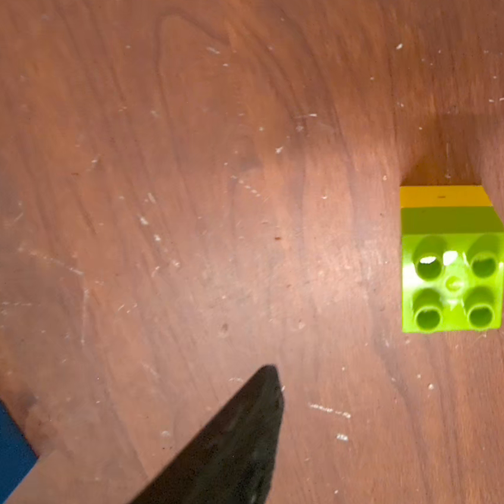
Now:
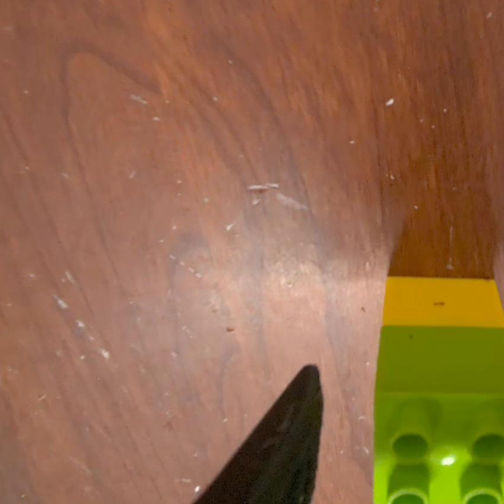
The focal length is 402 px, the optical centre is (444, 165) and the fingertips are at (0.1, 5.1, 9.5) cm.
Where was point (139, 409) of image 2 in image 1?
[201, 313]
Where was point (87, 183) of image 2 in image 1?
[170, 118]
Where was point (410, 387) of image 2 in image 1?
[425, 231]
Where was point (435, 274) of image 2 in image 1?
[437, 182]
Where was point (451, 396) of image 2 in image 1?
[454, 235]
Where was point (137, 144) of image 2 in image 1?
[210, 85]
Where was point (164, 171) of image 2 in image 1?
[230, 106]
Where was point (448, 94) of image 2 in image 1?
[442, 39]
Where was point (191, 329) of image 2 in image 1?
[246, 239]
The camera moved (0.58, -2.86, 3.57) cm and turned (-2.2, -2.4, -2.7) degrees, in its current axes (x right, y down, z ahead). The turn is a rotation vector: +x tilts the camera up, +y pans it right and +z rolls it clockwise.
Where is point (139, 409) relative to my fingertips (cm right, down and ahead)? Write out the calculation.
Match in image 1: (201, 313)
Lens distortion: small
With the camera's turn undone = (201, 313) rotated by (2.2, 2.4, 2.7) degrees = (220, 282)
Shift in y = 282 - 409 = -127 px
Pixels from centre = 282 - 165 = 117 px
Depth = (focal length * move down - pixels from centre * move ahead) / shift = (402 * (-2.86) - 117 * 3.57) / (-127) = (-1149.72 - 417.69) / (-127) = -1567.41 / (-127) = 12.3 cm
Right of the camera ~ -9.3 cm
Down from the camera ~ 7.0 cm
Offset = (right, down, depth) - fingertips = (-9.3, 7.0, 12.3) - (0.1, 5.1, 9.5) = (-9.4, 1.9, 2.8) cm
If I closed now, would that point be between the fingertips? no
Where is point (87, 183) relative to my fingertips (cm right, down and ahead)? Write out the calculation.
Match in image 1: (170, 118)
Lens distortion: small
With the camera's turn undone = (170, 118) rotated by (2.2, 2.4, 2.7) degrees = (195, 92)
Shift in x = 195 - 87 = 108 px
Pixels from centre = 195 - 444 = -249 px
Depth = (focal length * move right - pixels from centre * move ahead) / shift = (402 * 0.58 - (-249) * 3.57) / 108 = (233.16 - (-888.93)) / 108 = 1122.09 / 108 = 10.4 cm
Right of the camera = (x - centre x) * depth / focal length = (87 - 444) * 10.4 / 402 = -9.2 cm
Down from the camera = (y - centre y) * depth / focal length = (183 - 165) * 10.4 / 402 = 0.5 cm
Offset = (right, down, depth) - fingertips = (-9.2, 0.5, 10.4) - (0.1, 5.1, 9.5) = (-9.3, -4.6, 0.9) cm
If I closed now, would that point be between the fingertips? no
